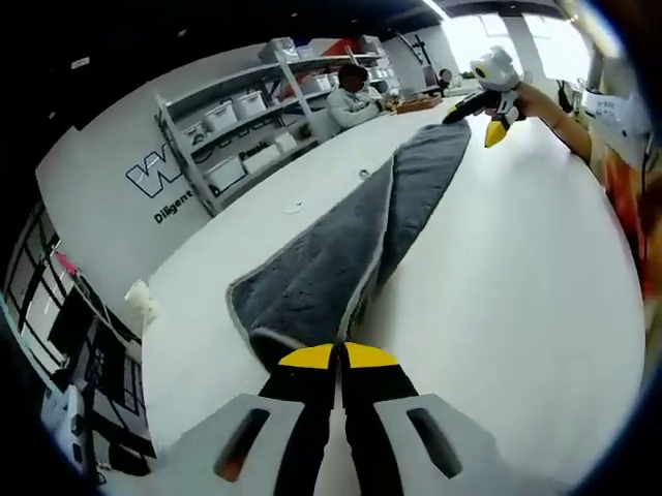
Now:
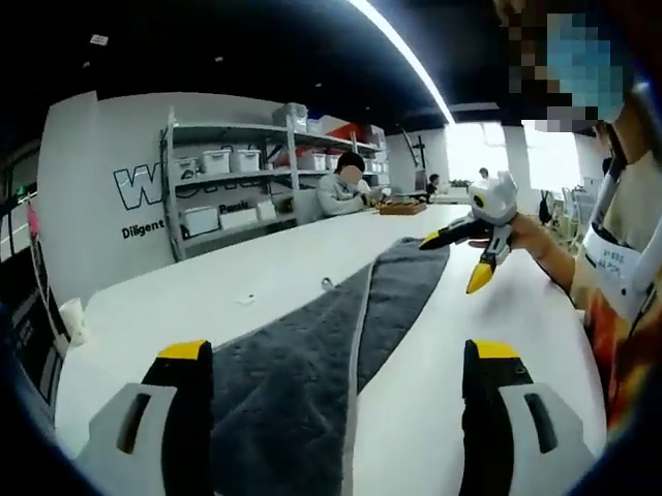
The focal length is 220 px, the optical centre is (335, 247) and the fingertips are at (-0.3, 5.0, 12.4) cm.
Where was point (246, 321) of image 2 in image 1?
[300, 223]
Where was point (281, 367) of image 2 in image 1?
[336, 238]
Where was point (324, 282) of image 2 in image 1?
[361, 174]
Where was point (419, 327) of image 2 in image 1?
[455, 187]
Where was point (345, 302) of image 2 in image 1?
[385, 180]
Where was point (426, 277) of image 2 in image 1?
[452, 151]
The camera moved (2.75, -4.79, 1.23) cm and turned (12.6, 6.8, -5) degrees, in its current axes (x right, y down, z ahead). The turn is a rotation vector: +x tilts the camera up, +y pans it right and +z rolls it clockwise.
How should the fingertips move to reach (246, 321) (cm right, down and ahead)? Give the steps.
Same point in image 1: (300, 223)
Lens distortion: too large to triangulate
Depth by eye ~ 30.6 cm
Right of the camera ~ -13.7 cm
Down from the camera ~ 11.5 cm
From the fingertips = (right, down, depth) - fingertips = (-13.7, 11.5, 30.6) - (-0.3, 5.0, 12.4) = (-13.4, 6.5, 18.2) cm
Between the fingers? no
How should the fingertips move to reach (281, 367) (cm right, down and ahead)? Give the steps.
Same point in image 1: (336, 238)
Lens distortion: too large to triangulate
Depth by eye ~ 20.9 cm
Right of the camera ~ -5.8 cm
Down from the camera ~ 13.1 cm
From the fingertips = (right, down, depth) - fingertips = (-5.8, 13.1, 20.9) - (-0.3, 5.0, 12.4) = (-5.5, 8.1, 8.5) cm
Between the fingers? no
